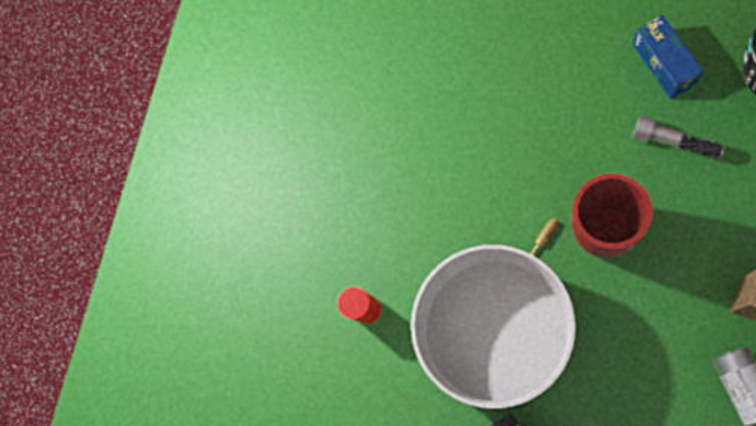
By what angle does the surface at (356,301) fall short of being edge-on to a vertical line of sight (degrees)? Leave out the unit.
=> 89
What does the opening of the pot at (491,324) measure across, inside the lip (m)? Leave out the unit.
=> 0.138
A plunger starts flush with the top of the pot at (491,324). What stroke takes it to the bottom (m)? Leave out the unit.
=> 0.067
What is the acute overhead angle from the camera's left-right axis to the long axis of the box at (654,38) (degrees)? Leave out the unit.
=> 62
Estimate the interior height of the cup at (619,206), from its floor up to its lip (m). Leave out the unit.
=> 0.083
